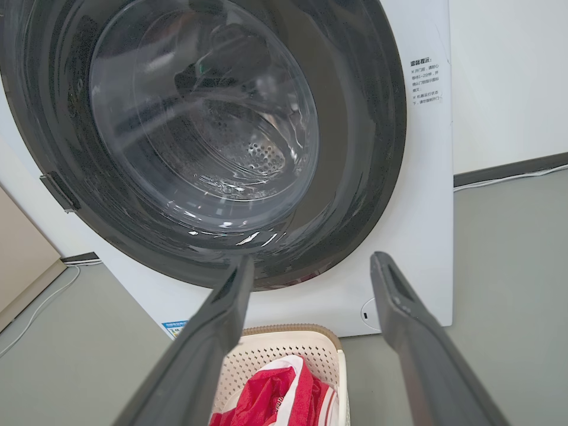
- closer to camera: point (483, 296) or point (352, 277)? Answer in JSON.
- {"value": "point (352, 277)"}
- Is point (130, 341) nearer the camera than point (170, 300), or is it the reverse? Answer in JSON.
- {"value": "point (170, 300)"}
- What's the depth of point (383, 88) in this frame in cm? Answer in JSON.
- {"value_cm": 26.8}
- how far away is point (551, 125) from the camera in this shot
Answer in cm. Answer in JSON.
- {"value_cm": 70.3}
- how far away is point (173, 143) from the camera in this shot
Answer in cm. Answer in JSON.
- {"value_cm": 42.7}
